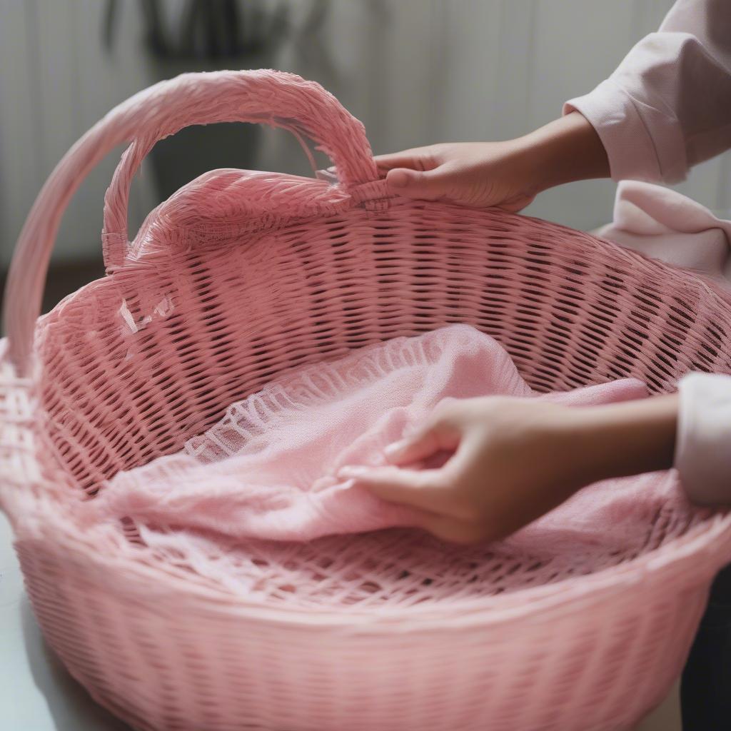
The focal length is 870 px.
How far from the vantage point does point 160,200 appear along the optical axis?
157 centimetres

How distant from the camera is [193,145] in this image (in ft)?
5.08

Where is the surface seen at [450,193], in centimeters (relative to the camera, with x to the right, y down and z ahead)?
(8, -16, 79)

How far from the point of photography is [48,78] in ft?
4.66

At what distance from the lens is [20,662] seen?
60cm

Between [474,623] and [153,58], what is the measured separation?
1.34m

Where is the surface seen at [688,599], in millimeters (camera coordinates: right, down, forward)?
(177, 128, 478)

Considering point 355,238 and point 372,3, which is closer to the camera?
point 355,238

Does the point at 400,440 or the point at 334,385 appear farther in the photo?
the point at 334,385

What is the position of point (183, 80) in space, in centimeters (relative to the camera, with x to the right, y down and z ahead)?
(-12, -19, 58)

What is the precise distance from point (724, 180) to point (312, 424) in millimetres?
1008

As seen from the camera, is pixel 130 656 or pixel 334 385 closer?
pixel 130 656

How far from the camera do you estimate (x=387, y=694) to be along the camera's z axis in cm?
43

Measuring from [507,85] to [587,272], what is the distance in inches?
37.0

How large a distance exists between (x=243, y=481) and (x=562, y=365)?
351 mm

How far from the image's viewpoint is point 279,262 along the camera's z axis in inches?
32.3

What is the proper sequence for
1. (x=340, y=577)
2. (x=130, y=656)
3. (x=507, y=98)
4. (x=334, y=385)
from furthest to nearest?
1. (x=507, y=98)
2. (x=334, y=385)
3. (x=340, y=577)
4. (x=130, y=656)

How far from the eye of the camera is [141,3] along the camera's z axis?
147cm

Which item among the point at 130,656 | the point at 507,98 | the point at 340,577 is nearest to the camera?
the point at 130,656

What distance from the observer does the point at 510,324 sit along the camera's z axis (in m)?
0.85

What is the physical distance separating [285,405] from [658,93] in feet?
1.47

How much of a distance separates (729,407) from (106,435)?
471 mm

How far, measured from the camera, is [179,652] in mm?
446
